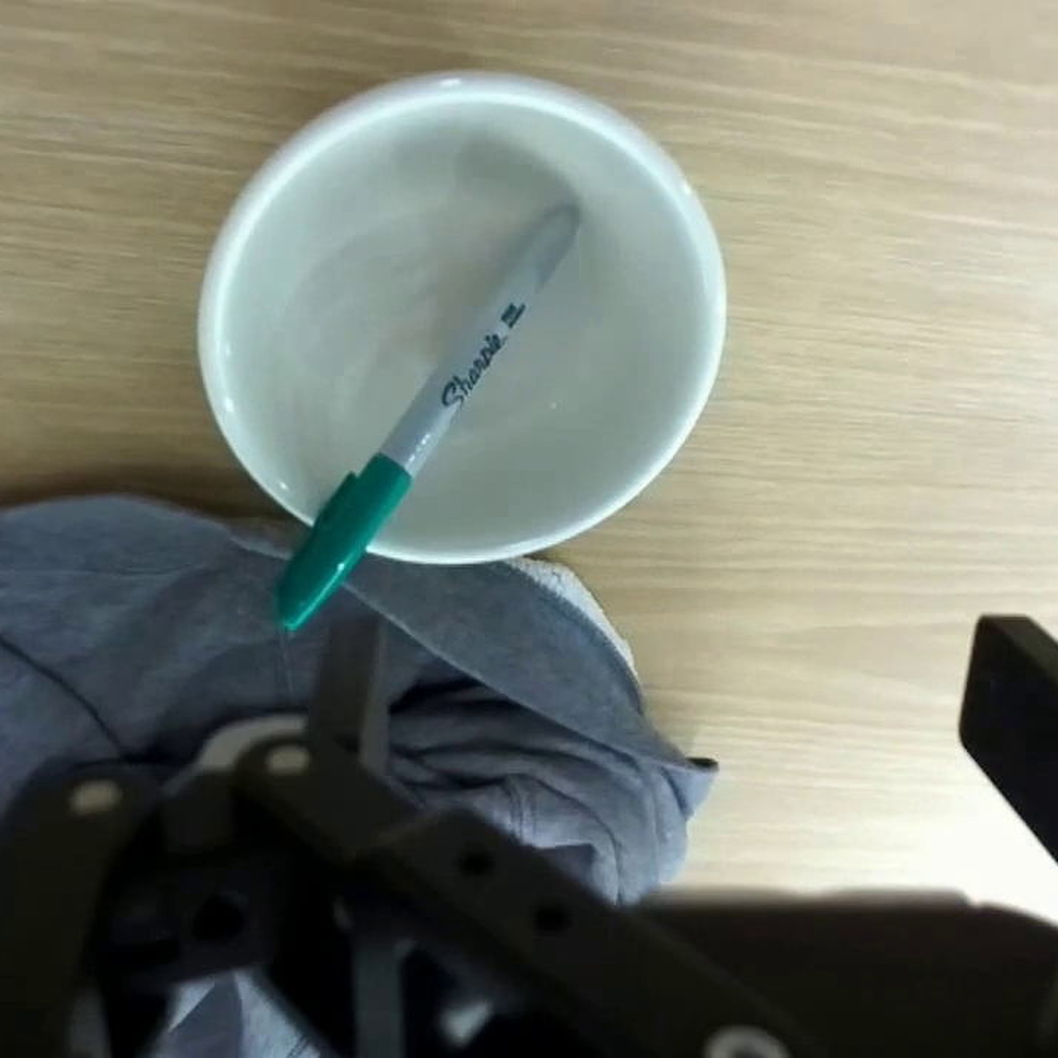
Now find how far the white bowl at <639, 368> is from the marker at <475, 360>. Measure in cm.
Straight line: 4.6 cm.
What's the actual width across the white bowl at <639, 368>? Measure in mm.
That'd be about 130 mm.
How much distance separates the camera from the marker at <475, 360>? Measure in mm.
Somewhere near 287 mm.
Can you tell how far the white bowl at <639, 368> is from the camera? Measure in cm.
Close to 29.7 cm.
